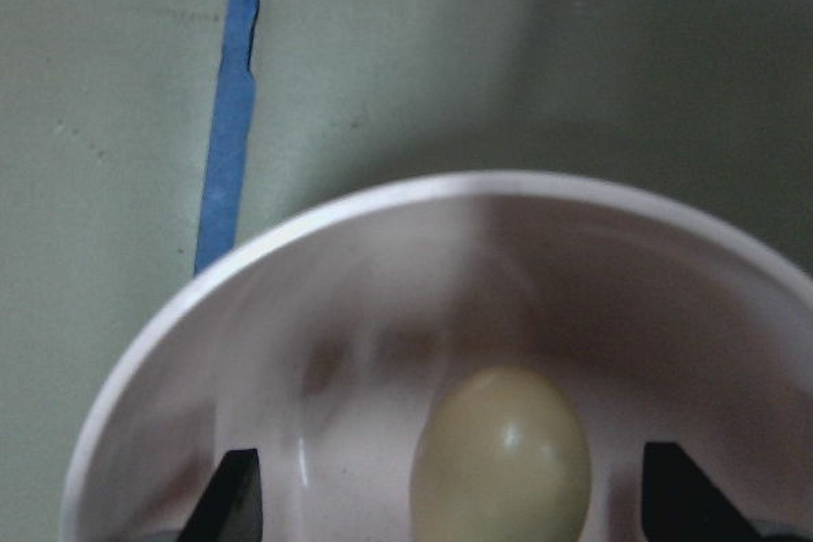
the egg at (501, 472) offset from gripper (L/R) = 11 mm right
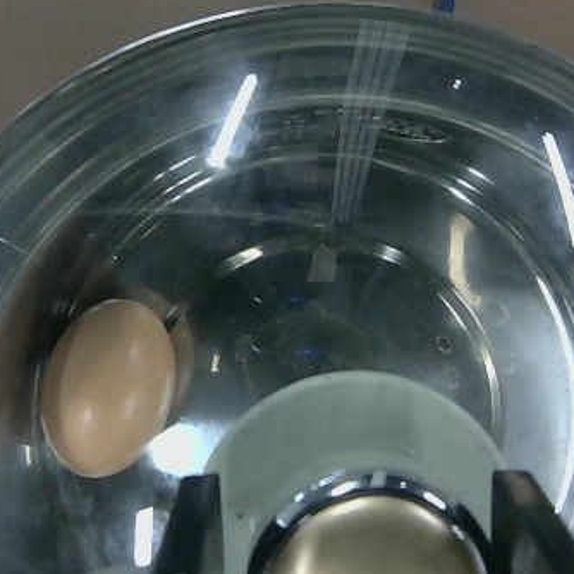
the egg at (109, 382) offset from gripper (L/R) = 72 mm left
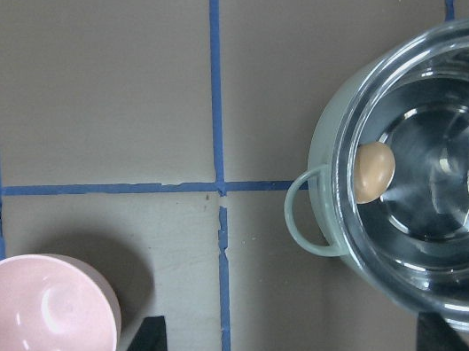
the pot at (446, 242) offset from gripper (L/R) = 168 mm right
